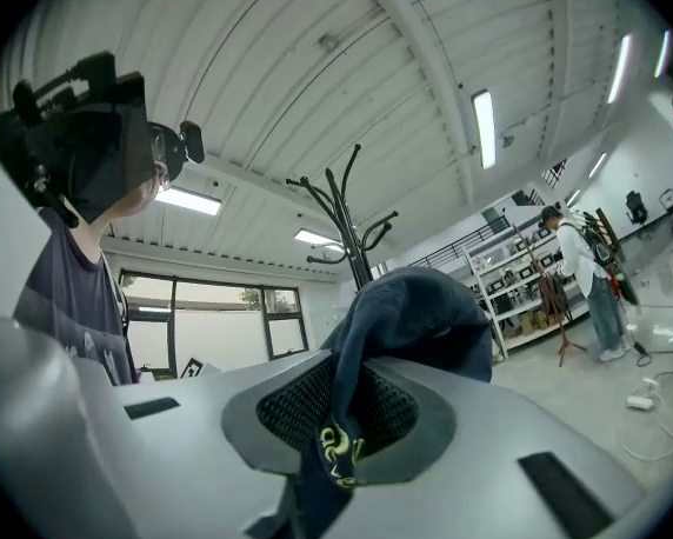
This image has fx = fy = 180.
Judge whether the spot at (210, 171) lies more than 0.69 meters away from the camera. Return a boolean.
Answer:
True
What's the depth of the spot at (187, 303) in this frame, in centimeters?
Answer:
Roughly 247.1 centimeters
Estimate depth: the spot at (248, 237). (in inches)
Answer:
Roughly 102.9 inches
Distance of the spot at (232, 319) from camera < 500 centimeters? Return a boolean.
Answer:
True
